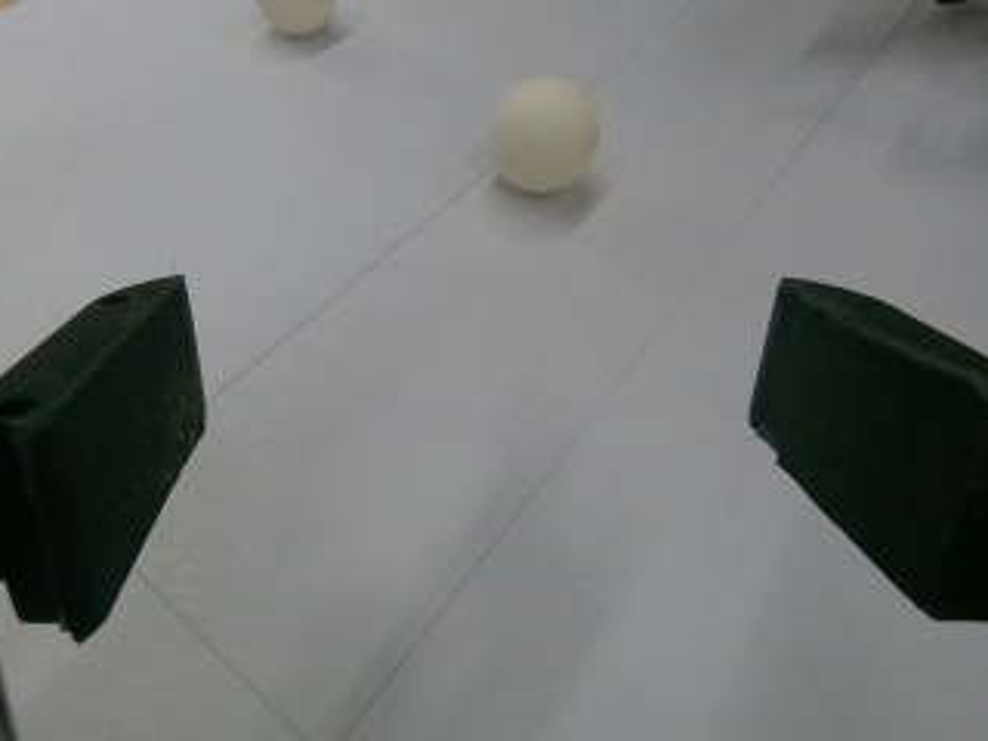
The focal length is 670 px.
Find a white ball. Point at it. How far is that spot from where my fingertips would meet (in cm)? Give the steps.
Where the fingertips would meet: pixel (463, 341), depth ≈ 10.8 cm
White ball: pixel (548, 118), depth ≈ 22.8 cm
Forward = object depth - fingertip depth = 22.8 - 10.8 = 12.0 cm
Right of the fingertips ≈ 3.4 cm
Down from the fingertips ≈ -8.1 cm
Straight-line distance = √(forward² + right² + down²) = √(12.0² + 3.4² + (-8.1)²) = 14.9 cm
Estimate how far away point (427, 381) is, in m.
0.198
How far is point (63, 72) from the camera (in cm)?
31.8
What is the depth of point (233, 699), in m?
0.144
